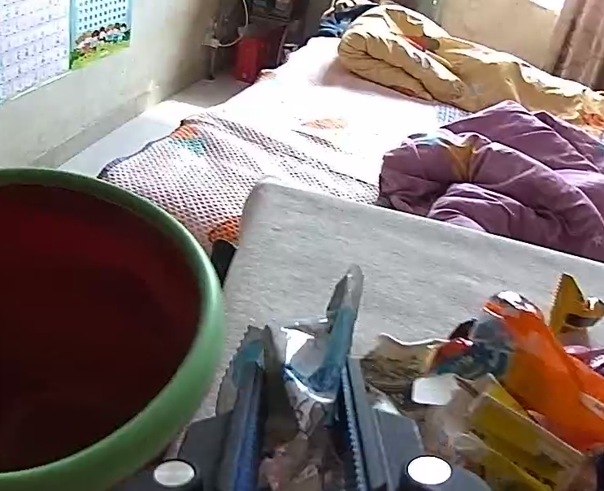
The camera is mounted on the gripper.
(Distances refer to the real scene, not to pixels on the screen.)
[request] Based on this photo, what's the distance between the point at (439,154) and the point at (234,83)?
[reply] 2.01 m.
[request] camera to the point at (472,182) longer than camera to the point at (251,307)? (yes/no)
[reply] Yes.
[request] Compute the depth of the point at (175,26) in camera coordinates.
[reply] 2.33 m.
[request] Estimate the distance between the camera and the point at (234,83).
[reply] 2.82 m.
[request] the depth at the point at (579,67)?
[reply] 2.43 m.
[request] Estimate depth: the point at (439,154).
[reply] 1.09 m.
[request] The point at (439,110) — depth?
[reply] 1.70 m.
[request] How long would a straight line from the point at (439,110) to the point at (472,182) be?
[reply] 0.74 m.
